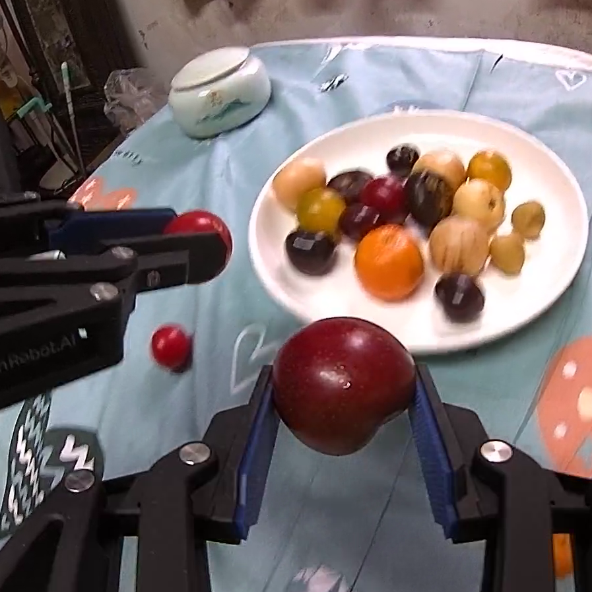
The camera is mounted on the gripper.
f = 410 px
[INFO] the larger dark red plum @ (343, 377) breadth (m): 0.04
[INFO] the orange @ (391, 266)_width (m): 0.04
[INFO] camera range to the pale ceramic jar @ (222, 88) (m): 0.43
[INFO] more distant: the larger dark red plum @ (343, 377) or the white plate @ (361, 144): white plate
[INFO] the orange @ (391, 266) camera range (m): 0.25
